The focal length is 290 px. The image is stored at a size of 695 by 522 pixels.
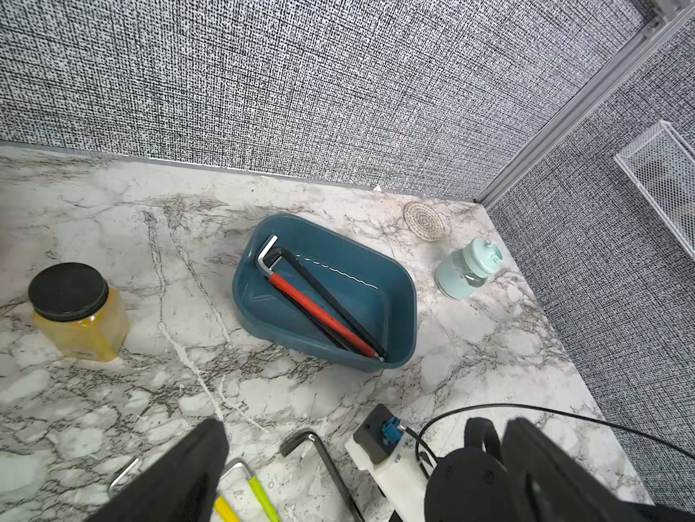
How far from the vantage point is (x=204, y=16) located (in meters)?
0.354

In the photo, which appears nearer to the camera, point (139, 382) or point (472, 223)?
point (139, 382)

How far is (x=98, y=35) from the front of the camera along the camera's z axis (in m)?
0.341

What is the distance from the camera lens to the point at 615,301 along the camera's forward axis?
0.586 metres

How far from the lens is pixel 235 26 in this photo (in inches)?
14.57

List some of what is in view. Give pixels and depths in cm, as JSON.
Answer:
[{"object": "jar", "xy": [77, 311], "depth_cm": 22.4}, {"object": "storage box", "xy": [358, 289], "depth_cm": 46.8}, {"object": "coaster", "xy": [423, 221], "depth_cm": 64.1}, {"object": "red-sleeved key", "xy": [317, 311], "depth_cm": 39.9}, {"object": "bottle", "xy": [464, 268], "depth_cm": 50.7}]

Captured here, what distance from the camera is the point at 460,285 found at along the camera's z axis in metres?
0.524

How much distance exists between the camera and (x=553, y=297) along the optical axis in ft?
2.247

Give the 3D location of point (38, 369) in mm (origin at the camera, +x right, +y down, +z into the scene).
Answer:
(-281, 93, 275)

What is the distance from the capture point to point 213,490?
91 millimetres

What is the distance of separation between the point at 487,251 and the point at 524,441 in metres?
0.456

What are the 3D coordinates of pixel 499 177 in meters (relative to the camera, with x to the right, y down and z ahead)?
(0.421, -0.214, 0.790)

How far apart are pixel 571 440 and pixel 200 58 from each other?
0.807 metres

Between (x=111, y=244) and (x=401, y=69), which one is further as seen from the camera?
(x=401, y=69)

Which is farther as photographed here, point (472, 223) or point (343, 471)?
point (472, 223)

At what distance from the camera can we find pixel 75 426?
266 mm

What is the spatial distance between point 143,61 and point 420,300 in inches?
19.73

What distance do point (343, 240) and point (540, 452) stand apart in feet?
1.214
